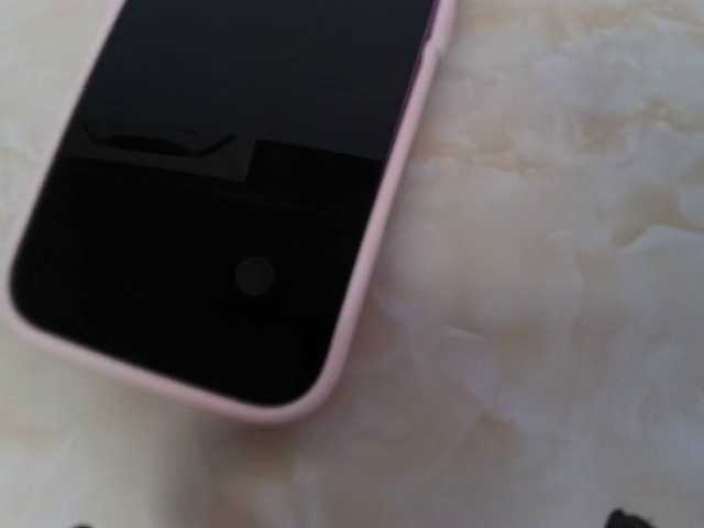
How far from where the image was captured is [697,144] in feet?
0.425

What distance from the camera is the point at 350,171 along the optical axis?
112 millimetres

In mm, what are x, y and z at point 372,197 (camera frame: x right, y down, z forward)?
(5, -13, 111)

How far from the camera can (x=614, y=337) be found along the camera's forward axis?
0.394ft

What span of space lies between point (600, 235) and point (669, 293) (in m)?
0.022

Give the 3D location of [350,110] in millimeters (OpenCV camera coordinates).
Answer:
(1, -32, 114)

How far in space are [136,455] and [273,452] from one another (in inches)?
1.17

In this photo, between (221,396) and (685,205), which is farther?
(685,205)

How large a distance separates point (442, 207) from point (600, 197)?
39mm

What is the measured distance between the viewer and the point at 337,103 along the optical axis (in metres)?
0.115

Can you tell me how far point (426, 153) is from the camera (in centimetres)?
12.6

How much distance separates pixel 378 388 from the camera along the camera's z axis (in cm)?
11.7

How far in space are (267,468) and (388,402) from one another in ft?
0.095

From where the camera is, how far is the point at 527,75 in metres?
0.131

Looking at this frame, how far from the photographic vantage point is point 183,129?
0.113m

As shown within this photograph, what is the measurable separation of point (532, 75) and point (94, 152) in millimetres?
104

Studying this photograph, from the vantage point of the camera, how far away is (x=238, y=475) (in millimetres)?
112

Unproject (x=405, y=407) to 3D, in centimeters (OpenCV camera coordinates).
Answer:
(1.2, 3.0, 11.6)

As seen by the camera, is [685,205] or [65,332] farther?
[685,205]
